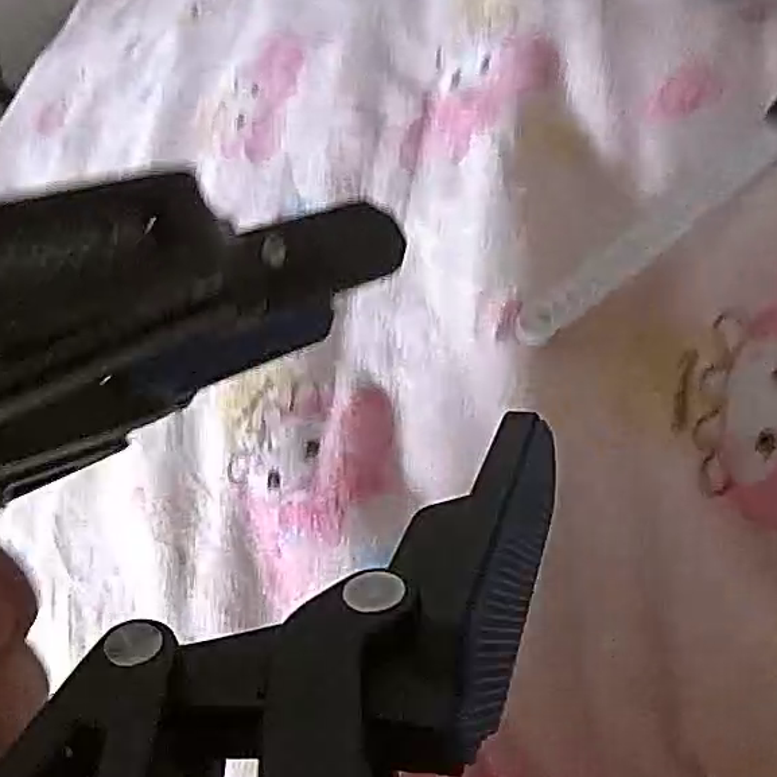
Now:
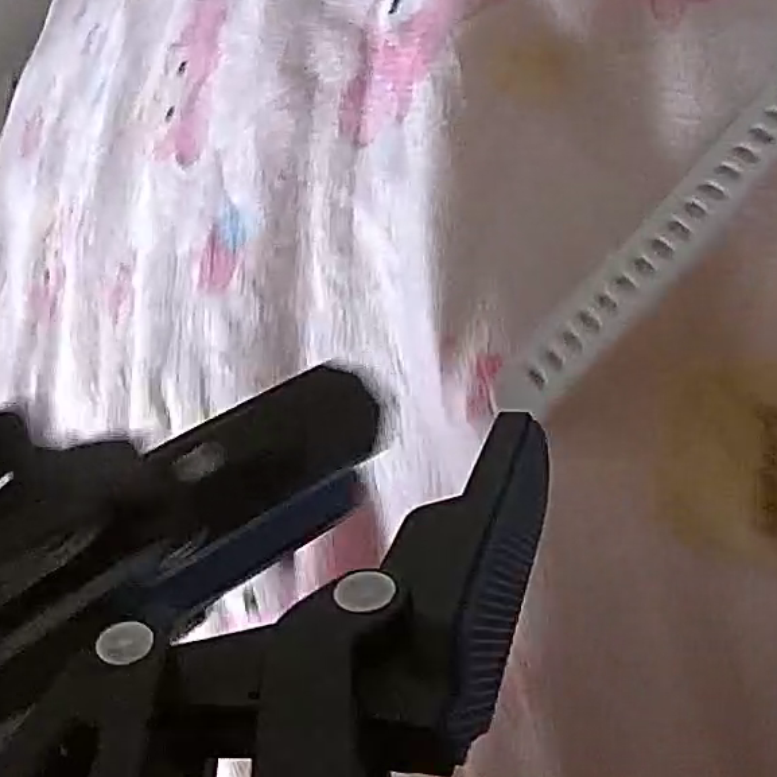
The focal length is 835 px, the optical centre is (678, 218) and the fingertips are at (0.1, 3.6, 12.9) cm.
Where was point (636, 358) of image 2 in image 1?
[604, 318]
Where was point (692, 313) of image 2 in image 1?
[640, 294]
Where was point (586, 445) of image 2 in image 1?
[565, 365]
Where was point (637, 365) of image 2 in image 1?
[604, 323]
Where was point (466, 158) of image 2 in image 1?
[508, 191]
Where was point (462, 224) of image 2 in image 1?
[500, 230]
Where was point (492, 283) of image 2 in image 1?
[516, 266]
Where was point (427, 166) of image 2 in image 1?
[479, 192]
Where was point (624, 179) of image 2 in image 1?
[609, 216]
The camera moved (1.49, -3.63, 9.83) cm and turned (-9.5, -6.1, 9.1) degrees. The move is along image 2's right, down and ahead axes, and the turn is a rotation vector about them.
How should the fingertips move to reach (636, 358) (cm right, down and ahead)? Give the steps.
Match in image 1: (604, 318)
Lens distortion: small
Corrected for the turn = (604, 318) rotated by (9.5, 6.1, -9.1) degrees = (699, 183)
Parallax in y = 183 − 358 = -175 px
Pixels from centre = 183 − 218 = -35 px
Depth = (focal length × move down − pixels from centre × move ahead) / parallax = (835 × (-3.63) − (-35) × 9.83) / (-175) = (-3031.05 − (-344.05)) / (-175) = -2687 / (-175) = 15.4 cm
Right of the camera = (x − centre x) × depth / focal length = (636 − 678) × 15.4 / 835 = -0.8 cm
Down from the camera = (y − centre y) × depth / focal length = (358 − 218) × 15.4 / 835 = 2.6 cm
Offset = (right, down, depth) − fingertips = (-0.8, 2.6, 15.4) − (0.1, 3.6, 12.9) = (-0.9, -1.0, 2.5) cm
Would closing now pinch that exact spot? no
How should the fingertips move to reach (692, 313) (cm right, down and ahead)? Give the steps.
Match in image 1: (640, 294)
Lens distortion: small
Corrected for the turn = (640, 294) rotated by (9.5, 6.1, -9.1) degrees = (730, 154)
Parallax in y = 154 − 313 = -159 px
Pixels from centre = 154 − 218 = -64 px
Depth = (focal length × move down − pixels from centre × move ahead) / parallax = (835 × (-3.63) − (-64) × 9.83) / (-159) = (-3031.05 − (-629.12)) / (-159) = -2401.93 / (-159) = 15.1 cm
Right of the camera = (x − centre x) × depth / focal length = (692 − 678) × 15.1 / 835 = 0.3 cm
Down from the camera = (y − centre y) × depth / focal length = (313 − 218) × 15.1 / 835 = 1.7 cm
Offset = (right, down, depth) − fingertips = (0.3, 1.7, 15.1) − (0.1, 3.6, 12.9) = (0.2, -1.9, 2.2) cm
Would closing now pinch that exact spot? no
